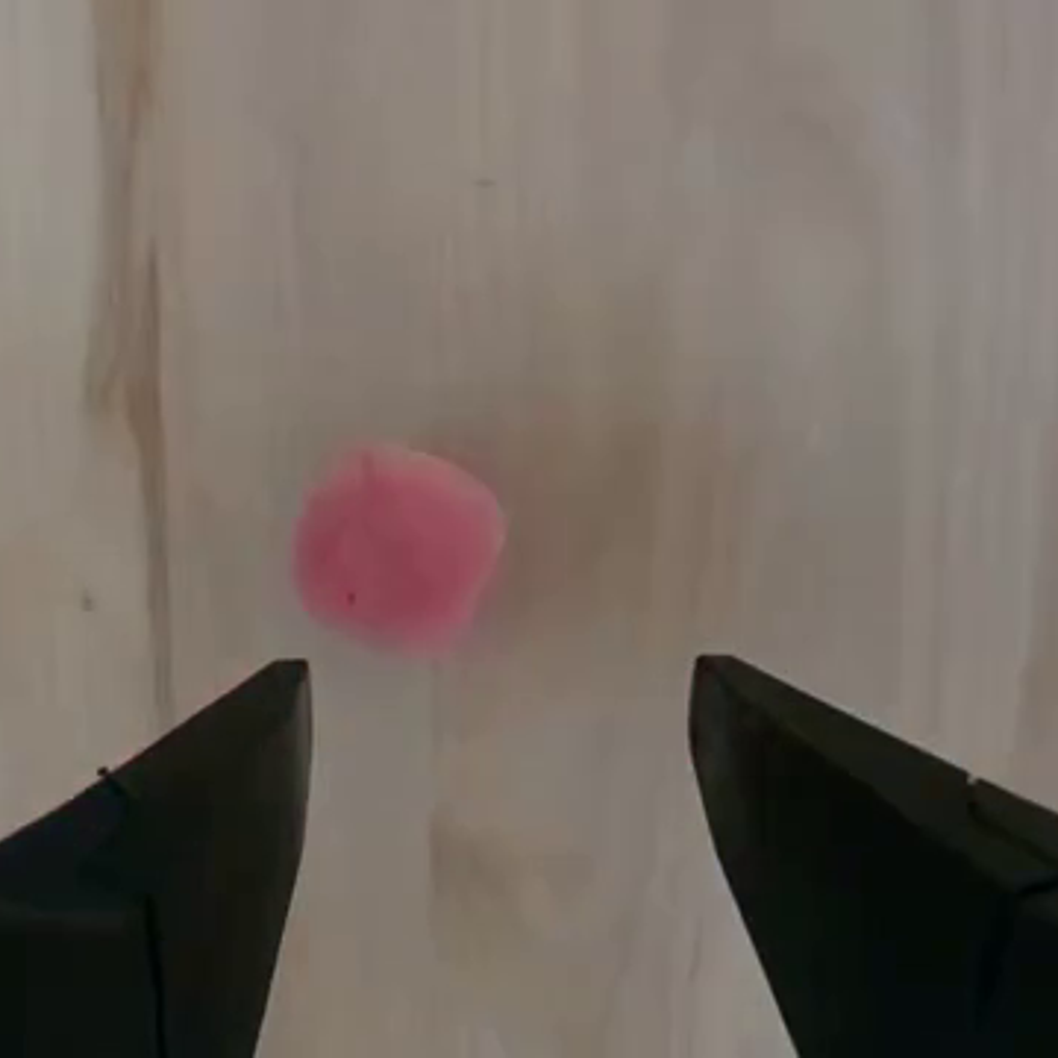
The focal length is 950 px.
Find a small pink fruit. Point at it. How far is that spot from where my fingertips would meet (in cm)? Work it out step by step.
Where the fingertips would meet: at (499, 696), depth ~ 10.9 cm
Small pink fruit: at (401, 548), depth ~ 14.4 cm
Ahead = object depth - fingertip depth = 14.4 - 10.9 = 3.5 cm
Right of the fingertips ~ -1.1 cm
Down from the fingertips ~ -1.6 cm
Distance = sqrt(ahead**2 + right**2 + down**2) = sqrt(3.5**2 + (-1.1)**2 + (-1.6)**2) = 4.0 cm
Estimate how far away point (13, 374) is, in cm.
16.1
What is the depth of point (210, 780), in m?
0.074
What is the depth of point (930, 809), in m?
0.068
